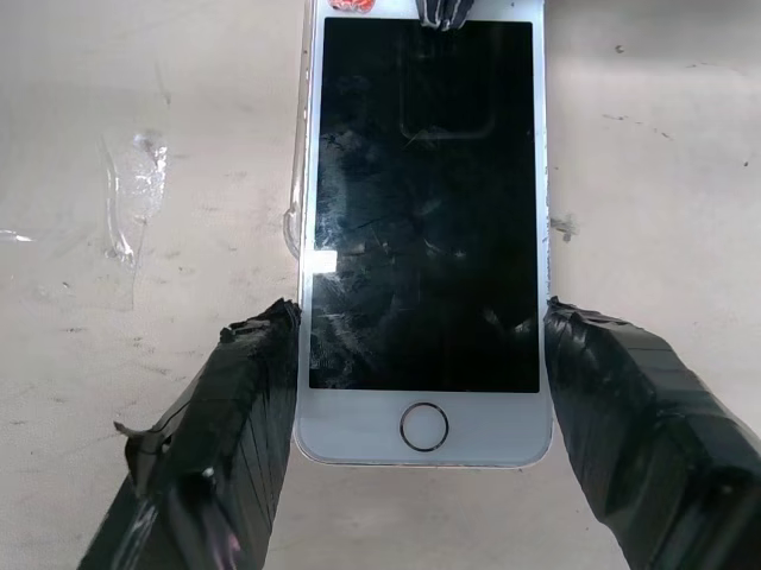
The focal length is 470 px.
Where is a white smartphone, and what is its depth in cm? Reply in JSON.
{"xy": [423, 285], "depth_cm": 10.1}
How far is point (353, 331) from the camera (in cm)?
10.1
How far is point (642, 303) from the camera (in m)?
0.12
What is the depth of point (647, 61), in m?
0.12
